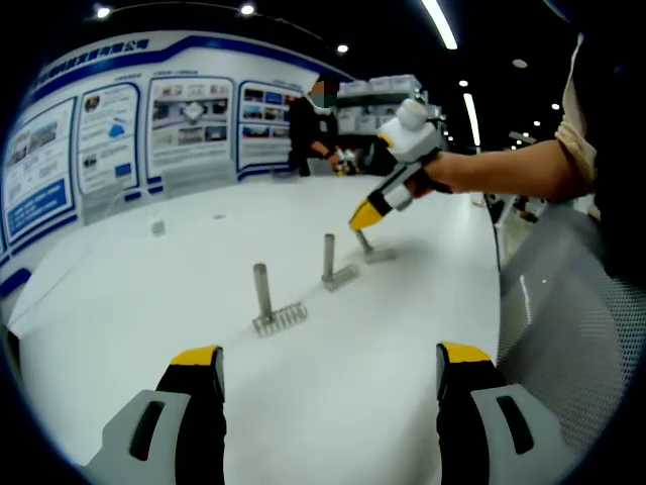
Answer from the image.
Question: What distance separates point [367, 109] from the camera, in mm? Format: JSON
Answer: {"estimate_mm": 2605}

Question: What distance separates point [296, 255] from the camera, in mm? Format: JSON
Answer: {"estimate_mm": 324}

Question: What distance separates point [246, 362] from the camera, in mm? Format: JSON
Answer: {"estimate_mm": 147}

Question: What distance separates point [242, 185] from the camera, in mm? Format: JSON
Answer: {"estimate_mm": 1040}

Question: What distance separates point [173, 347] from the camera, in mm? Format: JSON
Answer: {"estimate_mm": 143}

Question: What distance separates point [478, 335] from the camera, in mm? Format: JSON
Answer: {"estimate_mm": 167}

